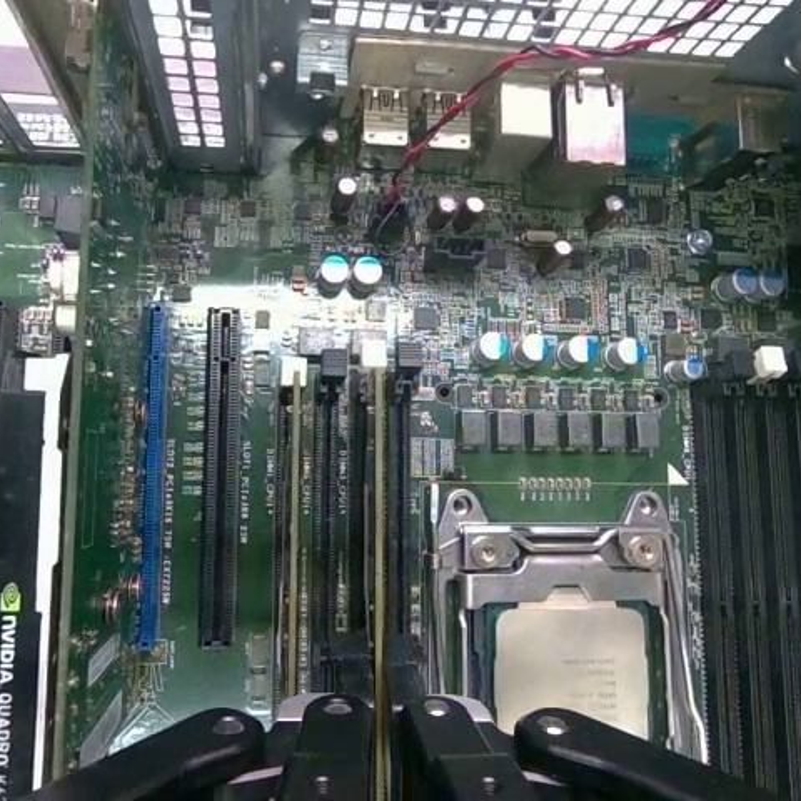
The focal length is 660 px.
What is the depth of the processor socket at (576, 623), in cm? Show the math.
Physical size ≈ 7.3 cm
Endpoints: (433, 621), (688, 625)
Size in the image = √((688 − 433)² + (625 − 621)²) = 255 px
Depth = focal length × physical size / size in the image = 660 × 7.3 / 255 = 18.9 cm
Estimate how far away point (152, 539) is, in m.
0.17
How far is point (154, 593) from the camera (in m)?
0.17
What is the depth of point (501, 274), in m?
0.20
